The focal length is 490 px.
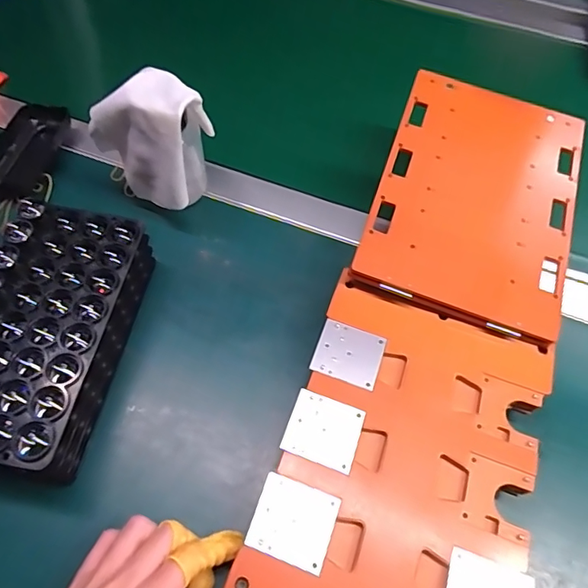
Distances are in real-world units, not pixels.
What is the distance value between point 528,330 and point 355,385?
137 mm

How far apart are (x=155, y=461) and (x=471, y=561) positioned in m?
0.22

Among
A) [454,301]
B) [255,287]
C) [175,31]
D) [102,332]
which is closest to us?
[102,332]

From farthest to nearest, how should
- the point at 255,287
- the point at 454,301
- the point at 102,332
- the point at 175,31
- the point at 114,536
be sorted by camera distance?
1. the point at 175,31
2. the point at 255,287
3. the point at 454,301
4. the point at 102,332
5. the point at 114,536

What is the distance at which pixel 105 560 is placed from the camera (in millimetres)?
285

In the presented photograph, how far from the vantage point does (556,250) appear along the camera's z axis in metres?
0.39

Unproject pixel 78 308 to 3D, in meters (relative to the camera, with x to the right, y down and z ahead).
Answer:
(-0.155, 0.010, 0.346)

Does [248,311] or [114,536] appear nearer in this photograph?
[114,536]

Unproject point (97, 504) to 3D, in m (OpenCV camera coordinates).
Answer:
(-0.137, 0.146, 0.335)

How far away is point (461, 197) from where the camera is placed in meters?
0.41

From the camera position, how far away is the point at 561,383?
40.6cm

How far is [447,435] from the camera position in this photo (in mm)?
338

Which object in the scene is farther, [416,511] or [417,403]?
[417,403]

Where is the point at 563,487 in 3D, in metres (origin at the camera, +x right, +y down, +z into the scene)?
(0.194, 0.140, 0.360)

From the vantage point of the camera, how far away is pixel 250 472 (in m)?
0.34

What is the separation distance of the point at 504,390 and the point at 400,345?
79 mm

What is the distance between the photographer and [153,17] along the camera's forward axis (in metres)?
0.72

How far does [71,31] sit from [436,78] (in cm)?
68.0

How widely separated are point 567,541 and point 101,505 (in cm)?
32.1

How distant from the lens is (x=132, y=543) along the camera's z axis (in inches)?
11.47

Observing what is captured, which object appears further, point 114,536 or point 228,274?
point 228,274

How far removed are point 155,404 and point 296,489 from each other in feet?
0.42

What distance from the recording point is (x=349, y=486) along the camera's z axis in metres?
0.32
